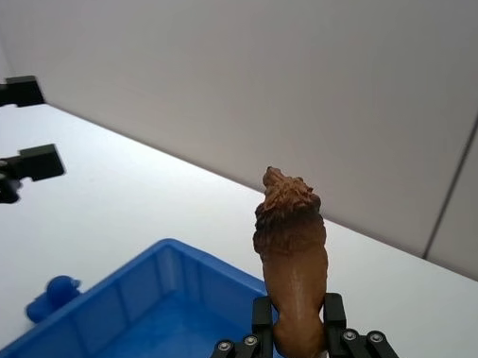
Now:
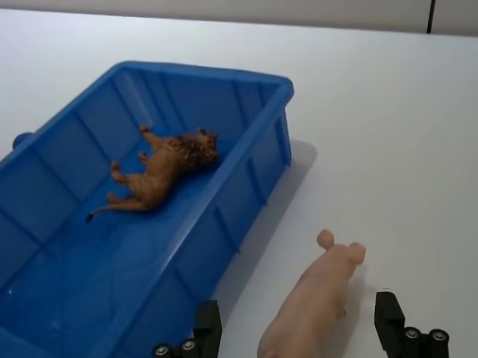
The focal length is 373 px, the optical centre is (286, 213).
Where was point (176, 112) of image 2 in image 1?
[199, 289]
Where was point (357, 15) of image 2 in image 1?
[368, 224]
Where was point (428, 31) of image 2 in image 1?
[424, 255]
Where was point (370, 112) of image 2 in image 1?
[364, 330]
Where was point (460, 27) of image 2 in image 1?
[450, 262]
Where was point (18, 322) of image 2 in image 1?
out of view
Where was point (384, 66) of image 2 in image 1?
[382, 282]
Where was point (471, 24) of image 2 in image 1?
[459, 263]
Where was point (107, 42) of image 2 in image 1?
[150, 179]
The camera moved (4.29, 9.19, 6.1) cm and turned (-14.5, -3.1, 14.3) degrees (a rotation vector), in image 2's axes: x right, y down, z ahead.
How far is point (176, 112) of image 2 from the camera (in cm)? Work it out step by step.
Match in image 1: (199, 289)
Lens distortion: small
Without the rotation = (199, 289) rotated by (14.5, 3.1, -14.3) degrees = (231, 210)
Parallax in y = 210 − 112 = 98 px
Pixels from centre = 210 − 213 = -3 px
Depth = (focal length × move down − pixels from centre × move ahead) / parallax = (373 × 9.19 − (-3) × 6.1) / 98 = (3427.87 − (-18.3)) / 98 = 3446.17 / 98 = 35.2 cm
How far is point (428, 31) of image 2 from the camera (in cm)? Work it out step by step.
Match in image 1: (424, 255)
Lens distortion: small
Without the rotation = (424, 255) rotated by (14.5, 3.1, -14.3) degrees = (444, 121)
Parallax in y = 121 − 31 = 90 px
Pixels from centre = 121 − 213 = -92 px
Depth = (focal length × move down − pixels from centre × move ahead) / parallax = (373 × 9.19 − (-92) × 6.1) / 90 = (3427.87 − (-561.2)) / 90 = 3989.07 / 90 = 44.3 cm
